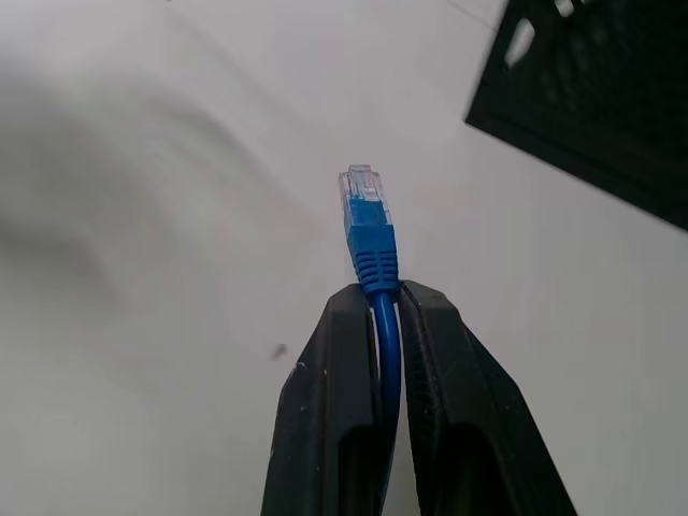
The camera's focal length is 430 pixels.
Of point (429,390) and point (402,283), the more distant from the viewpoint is point (402,283).
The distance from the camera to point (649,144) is 171 mm.
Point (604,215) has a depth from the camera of 190 mm.
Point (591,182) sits 196 mm from the camera.
